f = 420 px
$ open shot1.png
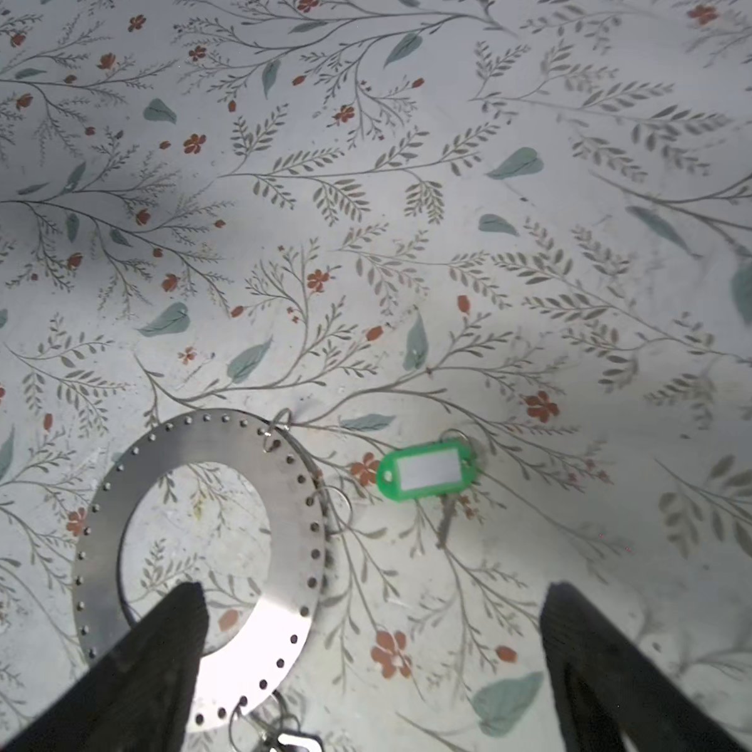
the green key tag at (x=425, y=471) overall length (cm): 4.9
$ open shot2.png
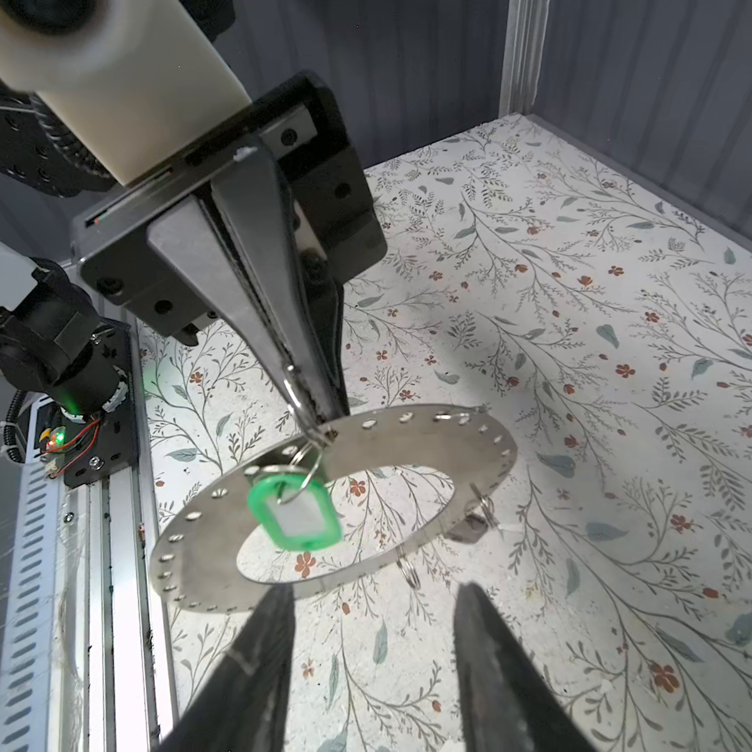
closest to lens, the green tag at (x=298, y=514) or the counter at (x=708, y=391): green tag
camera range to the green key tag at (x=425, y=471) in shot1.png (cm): 20.2
